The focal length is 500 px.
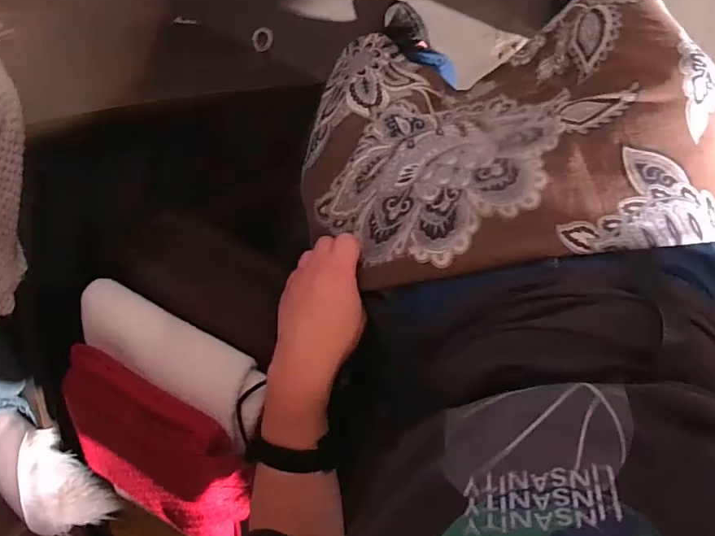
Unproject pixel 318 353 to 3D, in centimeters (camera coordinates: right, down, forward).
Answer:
(-3.5, 7.2, 42.0)

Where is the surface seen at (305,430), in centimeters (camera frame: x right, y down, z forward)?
(-5.1, 13.7, 41.3)

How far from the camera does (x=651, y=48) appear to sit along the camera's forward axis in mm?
422

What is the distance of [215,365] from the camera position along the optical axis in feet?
1.795

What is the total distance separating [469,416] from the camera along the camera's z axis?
30.3 cm

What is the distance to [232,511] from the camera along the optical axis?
1.807 ft

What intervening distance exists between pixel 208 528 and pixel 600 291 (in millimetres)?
529

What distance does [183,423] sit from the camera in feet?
1.704

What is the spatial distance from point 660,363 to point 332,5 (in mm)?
1158

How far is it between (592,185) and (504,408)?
0.221 meters

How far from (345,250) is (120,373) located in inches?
12.53

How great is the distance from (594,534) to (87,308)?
0.578 metres

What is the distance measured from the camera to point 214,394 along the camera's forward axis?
0.536 meters

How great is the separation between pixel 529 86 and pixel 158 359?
0.542m

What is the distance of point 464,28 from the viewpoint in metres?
1.004

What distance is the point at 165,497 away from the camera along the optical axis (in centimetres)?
55.3

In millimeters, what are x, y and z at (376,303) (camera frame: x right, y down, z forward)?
(16, 32, 452)

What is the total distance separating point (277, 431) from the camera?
41.8 centimetres
